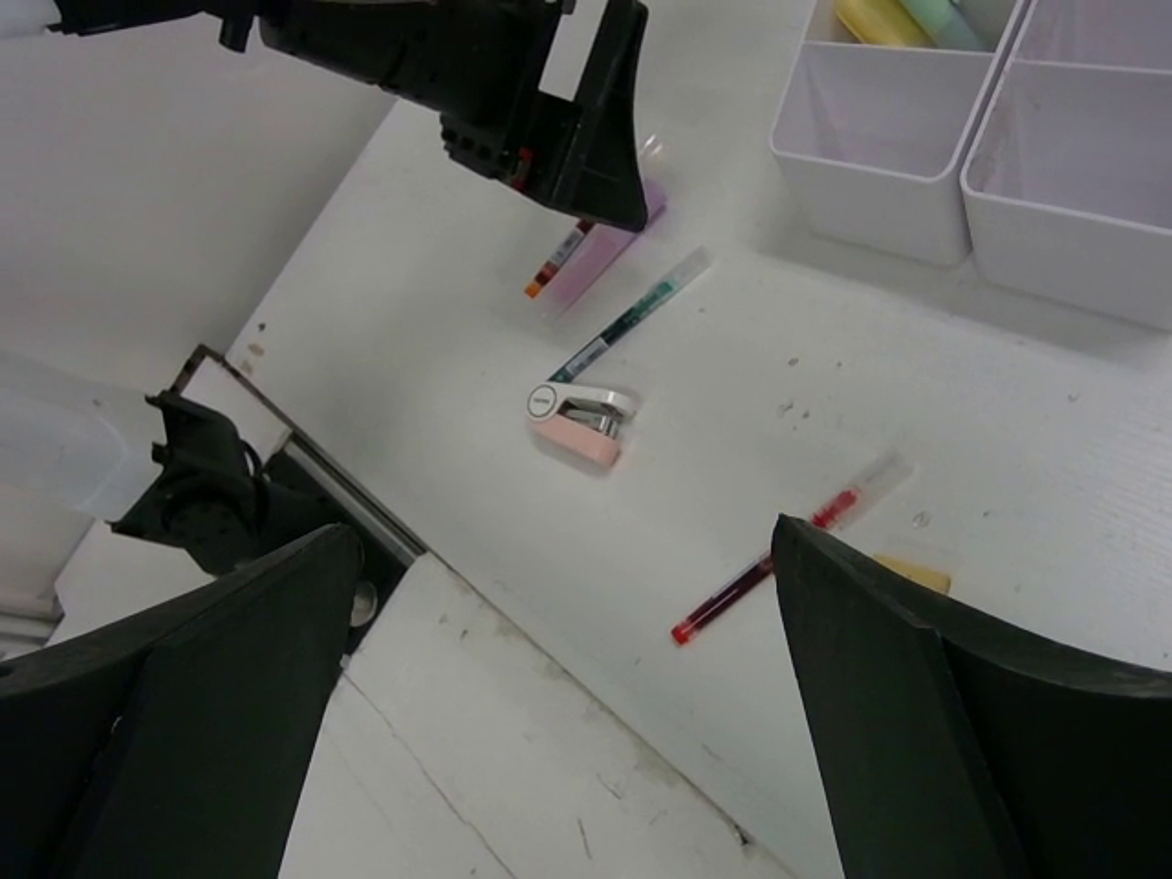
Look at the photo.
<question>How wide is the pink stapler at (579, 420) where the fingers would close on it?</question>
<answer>Approximately 3.7 centimetres.</answer>
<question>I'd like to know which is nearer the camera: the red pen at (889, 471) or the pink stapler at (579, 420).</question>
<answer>The red pen.</answer>
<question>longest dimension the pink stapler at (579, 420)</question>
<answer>Approximately 5.8 centimetres.</answer>
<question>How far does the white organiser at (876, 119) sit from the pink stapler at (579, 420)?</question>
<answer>Approximately 22.1 centimetres.</answer>
